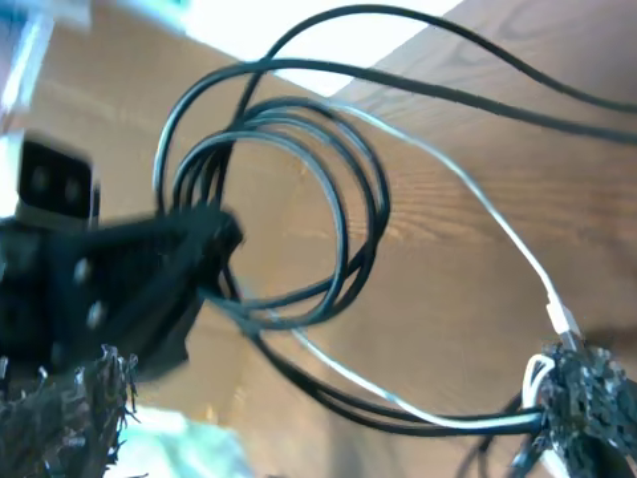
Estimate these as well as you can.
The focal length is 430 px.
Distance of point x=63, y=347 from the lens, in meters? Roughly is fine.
About 0.17 m from the camera.
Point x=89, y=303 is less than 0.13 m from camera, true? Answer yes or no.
No
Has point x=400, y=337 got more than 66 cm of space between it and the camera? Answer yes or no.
No
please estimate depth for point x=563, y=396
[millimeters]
The depth is 86 mm.
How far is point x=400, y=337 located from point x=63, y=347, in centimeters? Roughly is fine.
Approximately 38 cm.
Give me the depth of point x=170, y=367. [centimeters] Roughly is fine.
Point x=170, y=367 sits about 20 cm away.
